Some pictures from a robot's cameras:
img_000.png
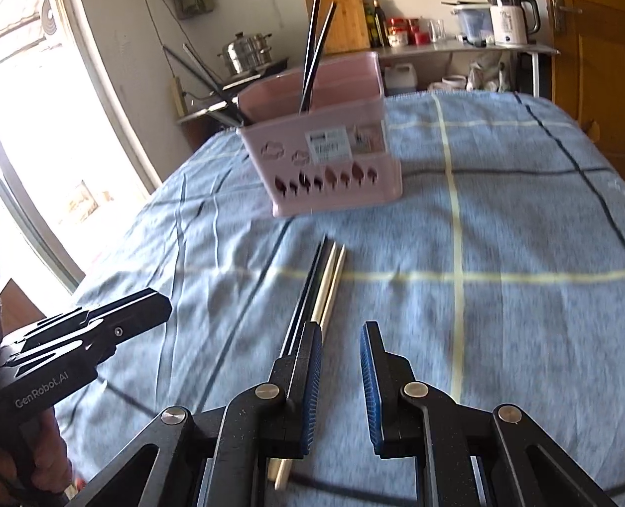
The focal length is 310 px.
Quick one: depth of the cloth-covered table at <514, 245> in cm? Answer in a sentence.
The camera is 20.7 cm from the cloth-covered table at <514, 245>.
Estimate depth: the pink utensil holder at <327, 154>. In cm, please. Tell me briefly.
About 28.5 cm.
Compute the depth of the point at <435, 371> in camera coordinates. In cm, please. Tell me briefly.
16.5 cm, roughly.
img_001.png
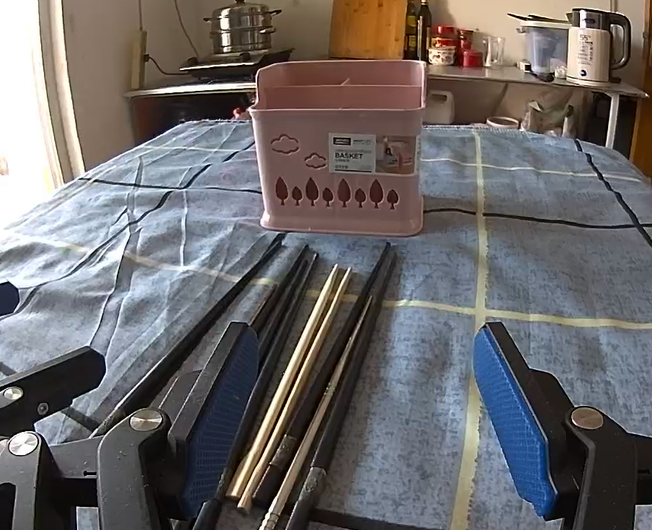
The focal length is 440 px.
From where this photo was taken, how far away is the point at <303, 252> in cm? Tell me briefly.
Estimated at 35.6 cm.
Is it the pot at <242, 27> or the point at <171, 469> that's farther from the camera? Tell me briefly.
the pot at <242, 27>
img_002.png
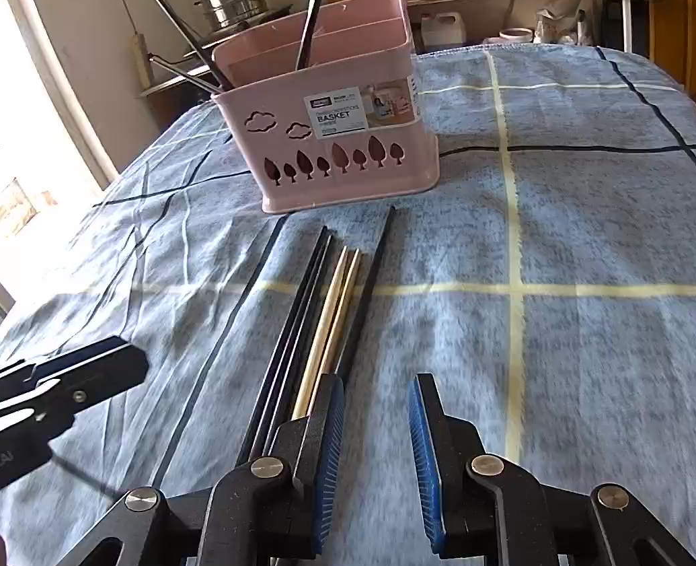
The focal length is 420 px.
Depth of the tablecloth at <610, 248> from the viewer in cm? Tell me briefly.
20.2 cm or so.
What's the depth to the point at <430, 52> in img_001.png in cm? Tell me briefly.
147.7 cm, roughly.
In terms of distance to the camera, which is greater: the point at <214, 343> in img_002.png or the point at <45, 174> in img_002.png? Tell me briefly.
The point at <45, 174> in img_002.png, by depth.
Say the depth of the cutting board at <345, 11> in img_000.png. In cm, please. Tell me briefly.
Depth: 119.7 cm.
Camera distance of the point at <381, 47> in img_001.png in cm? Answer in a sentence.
That's 156.4 cm.
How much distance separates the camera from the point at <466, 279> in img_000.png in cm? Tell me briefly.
Roughly 20.3 cm.
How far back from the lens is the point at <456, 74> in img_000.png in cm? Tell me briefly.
Roughly 130.2 cm from the viewpoint.
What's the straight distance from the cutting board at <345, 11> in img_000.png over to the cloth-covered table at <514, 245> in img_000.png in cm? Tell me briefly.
158.0 cm or so.
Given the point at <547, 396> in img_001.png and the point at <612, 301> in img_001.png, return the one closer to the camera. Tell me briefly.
the point at <547, 396> in img_001.png
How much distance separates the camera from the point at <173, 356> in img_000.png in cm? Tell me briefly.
23.9 cm or so.
